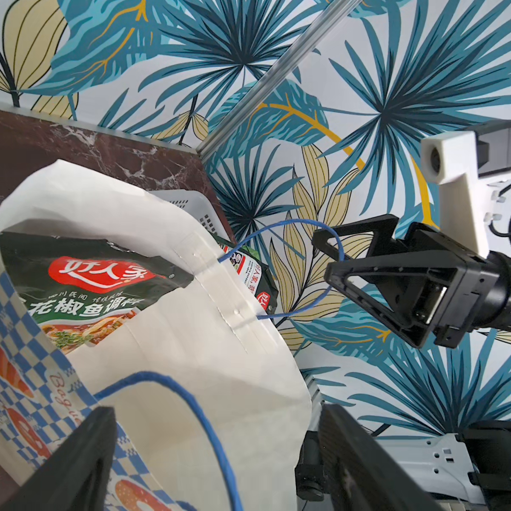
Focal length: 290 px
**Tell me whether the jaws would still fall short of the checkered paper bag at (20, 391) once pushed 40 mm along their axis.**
yes

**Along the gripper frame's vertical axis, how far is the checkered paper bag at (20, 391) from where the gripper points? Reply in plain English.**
For the arm to point straight at the checkered paper bag at (20, 391), its up/down shift in the tool frame is 81 mm down.

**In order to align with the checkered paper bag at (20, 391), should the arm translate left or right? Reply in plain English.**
The side of the gripper that the checkered paper bag at (20, 391) is on is the left.

